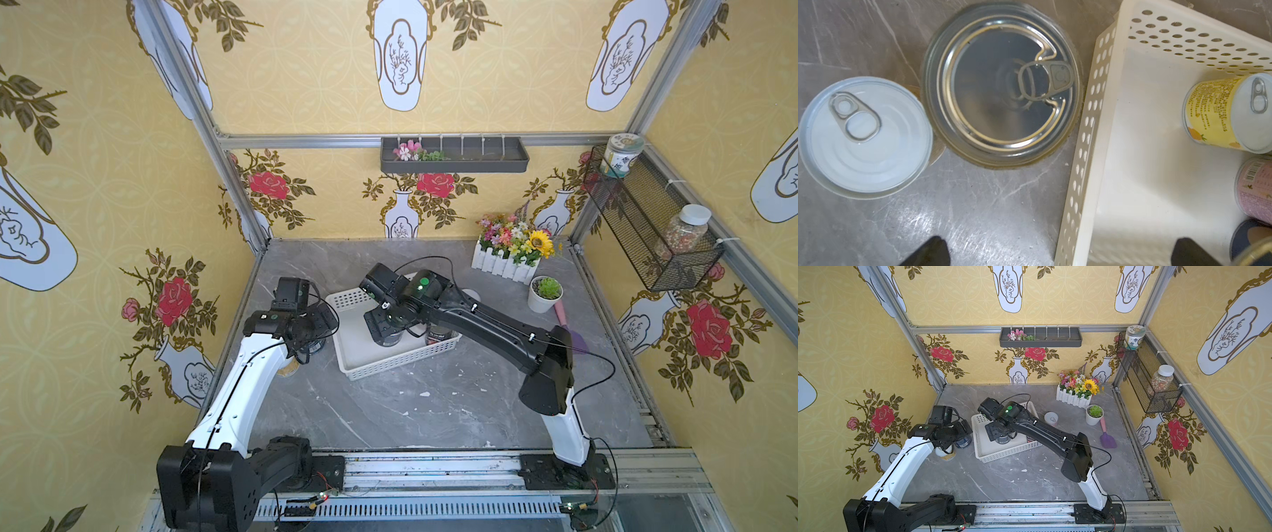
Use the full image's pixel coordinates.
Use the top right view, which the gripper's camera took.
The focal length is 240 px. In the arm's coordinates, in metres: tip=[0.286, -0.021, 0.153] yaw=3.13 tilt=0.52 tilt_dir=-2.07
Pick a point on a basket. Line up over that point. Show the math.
Basket: pixel (1137, 138)
Going straight down, the gripper lands at: (1019, 167)
Error right in the image ≈ 0.135 m
Error up in the image ≈ 0.023 m
Image right, in the arm's axes = (cos(yaw), sin(yaw)) = (cos(3.13), sin(3.13)) = (-1.000, 0.012)
Image up, in the arm's axes = (-sin(yaw), cos(yaw)) = (-0.012, -1.000)
Move = error right × image right + error up × image up = 0.135 × (-1.000, 0.012) + 0.023 × (-0.012, -1.000) = (-0.135, -0.021) m
New position = tip + move = (0.286, -0.021) + (-0.135, -0.021) = (0.151, -0.042) m
Length of the move = √((-0.135)² + (-0.021)²) = 0.137 m
Lined up to begin with (within 0.02 m)? 0.137 ≥ 0.02, so no
